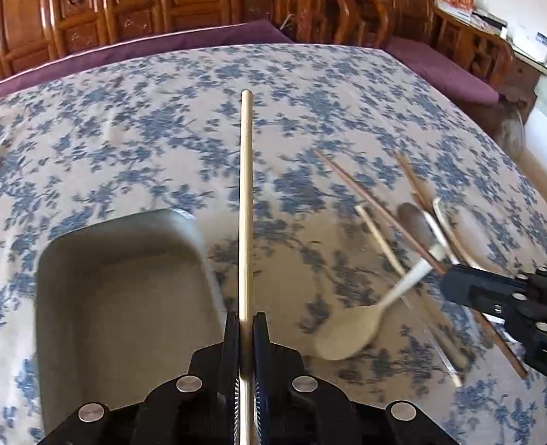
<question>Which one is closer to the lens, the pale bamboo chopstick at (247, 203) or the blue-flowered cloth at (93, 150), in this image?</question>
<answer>pale bamboo chopstick</answer>
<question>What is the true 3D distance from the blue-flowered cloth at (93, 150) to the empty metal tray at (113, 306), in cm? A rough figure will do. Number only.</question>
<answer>22</answer>
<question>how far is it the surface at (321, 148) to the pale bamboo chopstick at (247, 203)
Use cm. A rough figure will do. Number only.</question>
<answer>26</answer>
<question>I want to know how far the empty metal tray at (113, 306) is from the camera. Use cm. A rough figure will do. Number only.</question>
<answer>22</answer>
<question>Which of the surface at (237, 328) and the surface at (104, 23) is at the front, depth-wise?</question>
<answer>surface at (237, 328)</answer>
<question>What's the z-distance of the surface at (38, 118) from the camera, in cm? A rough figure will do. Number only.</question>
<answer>40</answer>
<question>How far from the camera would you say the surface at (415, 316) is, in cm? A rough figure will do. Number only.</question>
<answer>24</answer>
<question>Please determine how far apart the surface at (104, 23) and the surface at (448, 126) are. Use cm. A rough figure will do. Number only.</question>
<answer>120</answer>
